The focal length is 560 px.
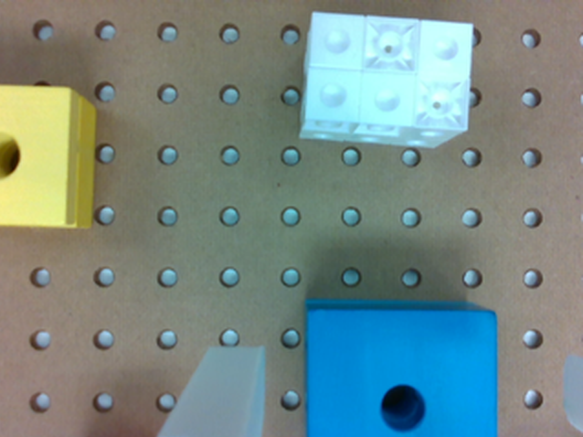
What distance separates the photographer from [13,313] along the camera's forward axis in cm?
22.9

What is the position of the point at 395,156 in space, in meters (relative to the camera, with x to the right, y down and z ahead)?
(0.044, -0.026, 0.235)

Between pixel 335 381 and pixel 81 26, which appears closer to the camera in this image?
pixel 335 381

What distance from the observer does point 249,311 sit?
232 mm

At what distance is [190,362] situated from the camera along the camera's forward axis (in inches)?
9.11

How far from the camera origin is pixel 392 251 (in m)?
0.23

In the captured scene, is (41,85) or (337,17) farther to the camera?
(41,85)

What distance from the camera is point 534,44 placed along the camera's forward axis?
9.53 inches

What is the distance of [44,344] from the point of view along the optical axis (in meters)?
0.23

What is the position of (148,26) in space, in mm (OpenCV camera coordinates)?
(-59, -79, 233)

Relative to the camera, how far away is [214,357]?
5.39 inches

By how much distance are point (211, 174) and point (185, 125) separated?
0.90 inches

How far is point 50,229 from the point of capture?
0.23 meters

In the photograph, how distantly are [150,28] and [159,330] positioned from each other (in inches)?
4.90

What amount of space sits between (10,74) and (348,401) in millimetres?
186

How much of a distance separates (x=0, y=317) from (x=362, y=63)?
0.571 feet

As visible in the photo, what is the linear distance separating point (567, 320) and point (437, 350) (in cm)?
7.1

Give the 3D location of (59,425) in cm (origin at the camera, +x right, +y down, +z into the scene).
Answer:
(-9.4, 8.4, 22.9)

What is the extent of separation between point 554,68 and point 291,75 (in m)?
0.11

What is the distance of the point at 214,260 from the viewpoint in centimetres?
23.2

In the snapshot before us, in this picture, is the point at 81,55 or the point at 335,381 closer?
the point at 335,381
